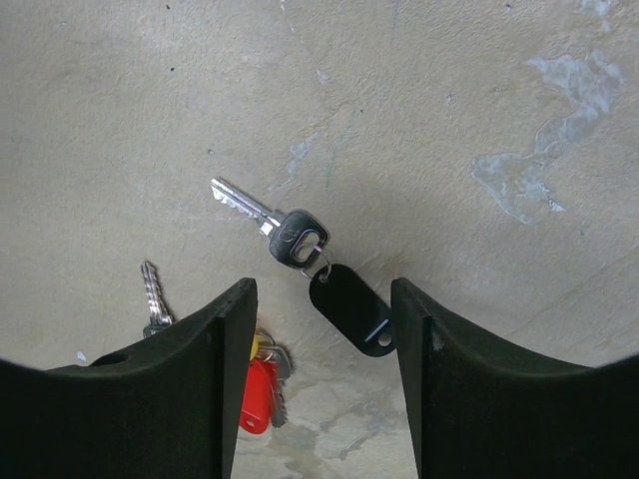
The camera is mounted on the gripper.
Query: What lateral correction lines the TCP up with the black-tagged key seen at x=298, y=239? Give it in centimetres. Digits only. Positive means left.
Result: 1.1
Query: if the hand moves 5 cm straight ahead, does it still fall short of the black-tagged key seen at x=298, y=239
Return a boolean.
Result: False
